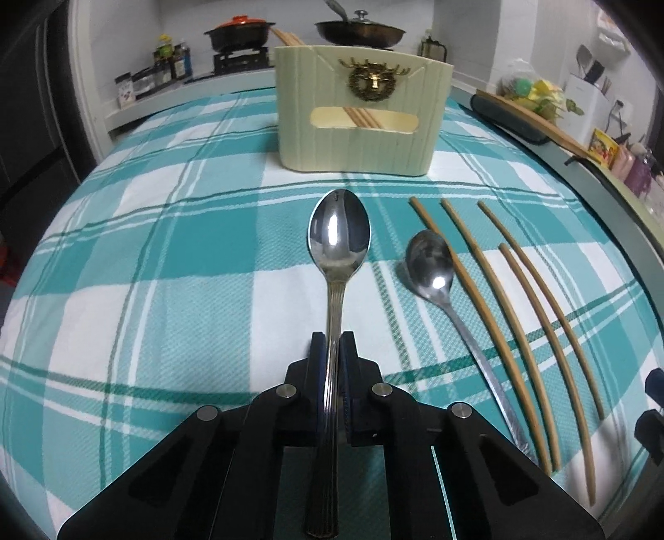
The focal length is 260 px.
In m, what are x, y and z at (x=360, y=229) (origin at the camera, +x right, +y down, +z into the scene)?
(0.018, -0.027, 0.154)

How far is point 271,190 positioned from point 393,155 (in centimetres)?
11.8

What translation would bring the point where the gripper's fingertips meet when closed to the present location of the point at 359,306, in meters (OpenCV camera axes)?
(0.017, -0.017, 0.011)

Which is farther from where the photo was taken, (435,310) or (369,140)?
(369,140)

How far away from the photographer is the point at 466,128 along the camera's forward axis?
0.383 metres

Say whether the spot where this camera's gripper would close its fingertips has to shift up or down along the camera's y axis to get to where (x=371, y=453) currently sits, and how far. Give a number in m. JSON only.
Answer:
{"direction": "down", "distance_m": 0.044}

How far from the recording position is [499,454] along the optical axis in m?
0.045

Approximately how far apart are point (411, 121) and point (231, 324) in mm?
216

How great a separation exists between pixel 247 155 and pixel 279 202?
4.26 inches

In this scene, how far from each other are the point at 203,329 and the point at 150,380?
0.045 m

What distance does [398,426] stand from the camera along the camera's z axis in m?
0.058

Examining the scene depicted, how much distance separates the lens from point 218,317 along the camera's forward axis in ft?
0.437

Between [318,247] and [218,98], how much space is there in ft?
1.913

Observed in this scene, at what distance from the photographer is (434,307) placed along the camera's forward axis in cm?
14.3

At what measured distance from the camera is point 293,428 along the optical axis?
0.200 feet

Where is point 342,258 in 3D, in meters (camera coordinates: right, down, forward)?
(0.008, -0.010, 0.150)

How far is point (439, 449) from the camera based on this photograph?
61mm

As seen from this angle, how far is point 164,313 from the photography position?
0.431ft

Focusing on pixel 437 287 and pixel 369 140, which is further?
pixel 369 140

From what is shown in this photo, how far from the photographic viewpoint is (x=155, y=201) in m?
0.205

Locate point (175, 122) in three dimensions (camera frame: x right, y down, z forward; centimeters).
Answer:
(-31.5, -31.2, 38.4)

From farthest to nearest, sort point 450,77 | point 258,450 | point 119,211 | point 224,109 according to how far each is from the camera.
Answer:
1. point 224,109
2. point 119,211
3. point 450,77
4. point 258,450

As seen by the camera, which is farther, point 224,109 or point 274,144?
point 224,109

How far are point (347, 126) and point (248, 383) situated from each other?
208 mm

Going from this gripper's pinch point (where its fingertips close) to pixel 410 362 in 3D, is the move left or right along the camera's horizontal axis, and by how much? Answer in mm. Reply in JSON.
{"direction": "right", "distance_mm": 41}

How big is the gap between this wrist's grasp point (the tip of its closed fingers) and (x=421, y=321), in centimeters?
5.3

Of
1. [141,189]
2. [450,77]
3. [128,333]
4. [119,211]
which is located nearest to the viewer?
[128,333]
